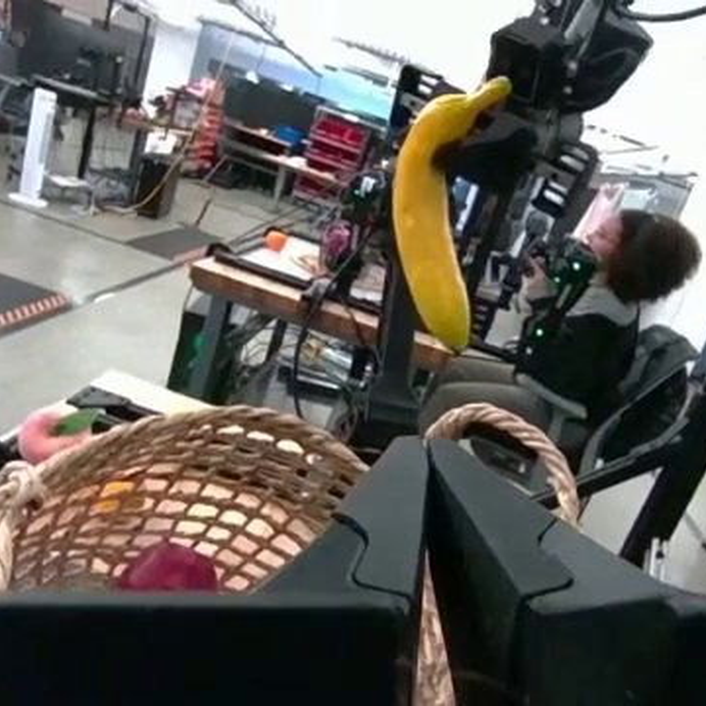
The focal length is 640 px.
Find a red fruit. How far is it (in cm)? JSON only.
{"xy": [169, 567], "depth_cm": 49.3}
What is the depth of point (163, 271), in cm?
469.1
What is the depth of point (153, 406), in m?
0.876
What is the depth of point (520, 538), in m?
0.069
